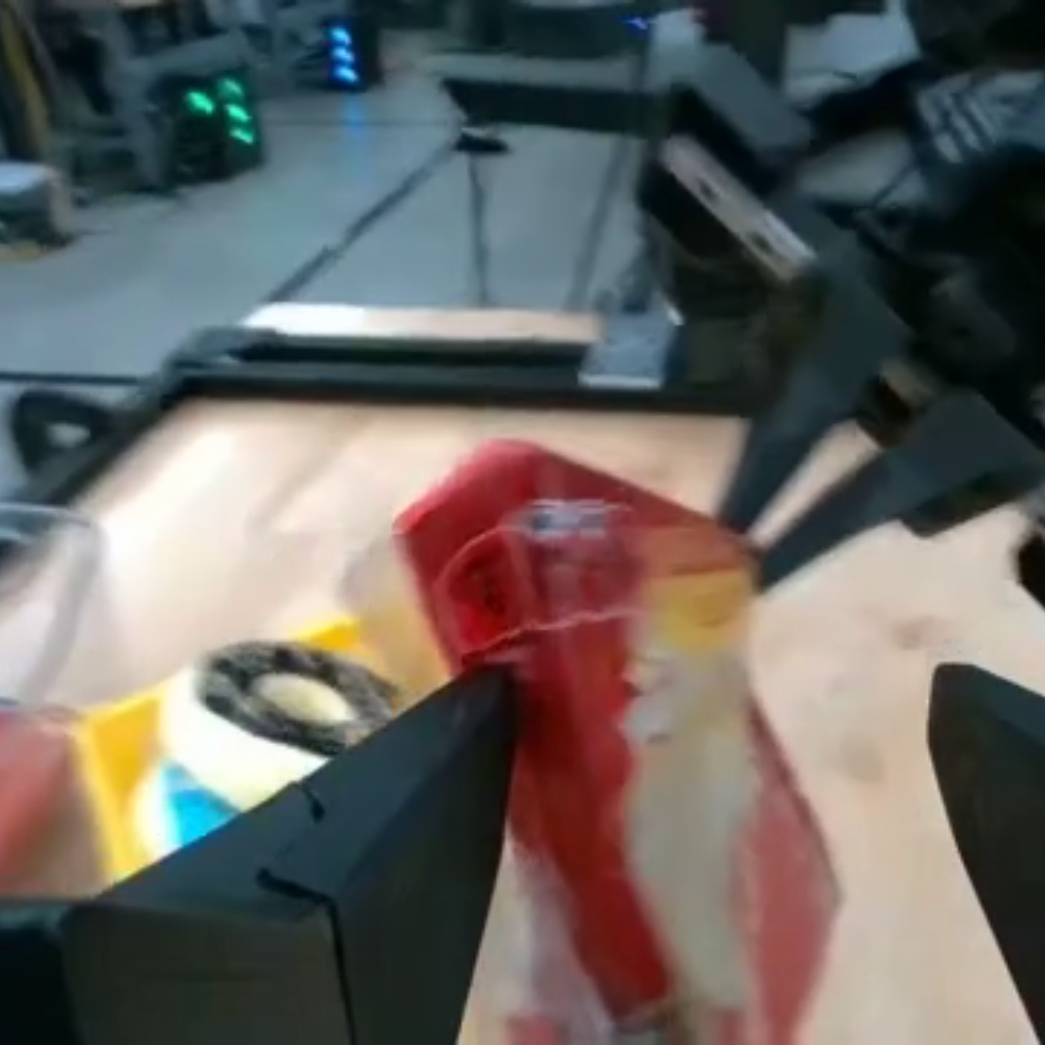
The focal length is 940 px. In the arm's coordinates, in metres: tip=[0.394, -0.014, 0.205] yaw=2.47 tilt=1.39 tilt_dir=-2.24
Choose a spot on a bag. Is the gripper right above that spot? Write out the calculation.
Bag: pixel (611, 730)
Going straight down, the gripper lands at: (713, 783)
Offset right in the picture ≈ -0.013 m
Offset up in the picture ≈ -0.004 m
Picture right, in the arm's axes = (cos(yaw), sin(yaw)) = (cos(2.47), sin(2.47)) = (-0.783, 0.622)
Picture up, in the arm's axes = (-sin(yaw), cos(yaw)) = (-0.622, -0.783)
Move = offset right × picture right + offset up × picture up = -0.013 × (-0.783, 0.622) + (-0.004) × (-0.622, -0.783) = (0.013, -0.005) m
Goal = tip + move = (0.394, -0.014) + (0.013, -0.005) = (0.407, -0.019) m
Length of the move = √(0.013² + (-0.005)²) = 0.014 m
Lined up (within 0.02 m)? 0.014 < 0.02, so yes
